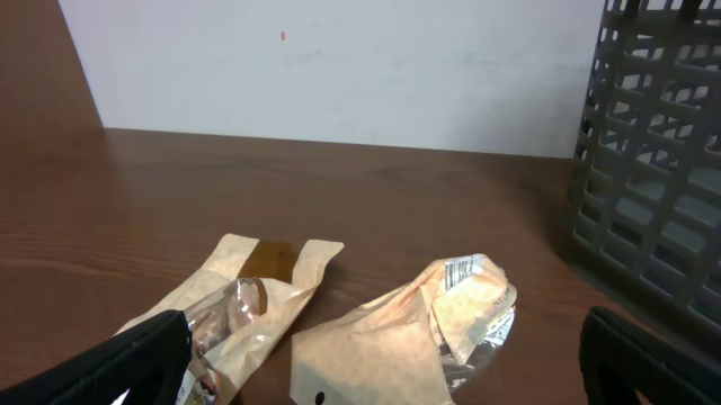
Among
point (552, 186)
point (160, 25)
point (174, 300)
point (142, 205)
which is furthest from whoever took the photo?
point (160, 25)

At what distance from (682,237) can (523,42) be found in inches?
14.00

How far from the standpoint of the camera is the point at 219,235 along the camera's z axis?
396 mm

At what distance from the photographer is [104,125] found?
2.179 feet

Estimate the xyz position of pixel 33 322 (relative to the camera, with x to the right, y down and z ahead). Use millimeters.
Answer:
(-267, 96, 293)

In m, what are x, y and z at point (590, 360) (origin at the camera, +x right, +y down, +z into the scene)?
(0.055, 0.038, 0.088)

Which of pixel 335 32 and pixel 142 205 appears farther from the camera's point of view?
pixel 335 32

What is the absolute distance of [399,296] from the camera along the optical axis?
26.5cm

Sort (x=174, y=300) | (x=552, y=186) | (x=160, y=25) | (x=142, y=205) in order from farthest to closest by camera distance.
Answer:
(x=160, y=25)
(x=552, y=186)
(x=142, y=205)
(x=174, y=300)

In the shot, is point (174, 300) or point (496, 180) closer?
point (174, 300)

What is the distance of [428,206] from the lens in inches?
17.94

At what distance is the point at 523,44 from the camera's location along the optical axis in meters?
0.511

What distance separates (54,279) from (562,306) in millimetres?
462

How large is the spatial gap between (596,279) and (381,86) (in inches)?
15.33

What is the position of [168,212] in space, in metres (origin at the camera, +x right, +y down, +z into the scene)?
(-0.231, 0.010, 0.432)

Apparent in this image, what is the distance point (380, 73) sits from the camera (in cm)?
55.6

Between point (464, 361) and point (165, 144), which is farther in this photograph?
point (165, 144)

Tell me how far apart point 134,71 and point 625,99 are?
681mm

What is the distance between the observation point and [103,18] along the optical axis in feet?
1.856

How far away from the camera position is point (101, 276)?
13.34 inches

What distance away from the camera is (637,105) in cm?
25.4

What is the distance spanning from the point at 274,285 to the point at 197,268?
117 millimetres

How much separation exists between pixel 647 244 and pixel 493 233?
0.490ft
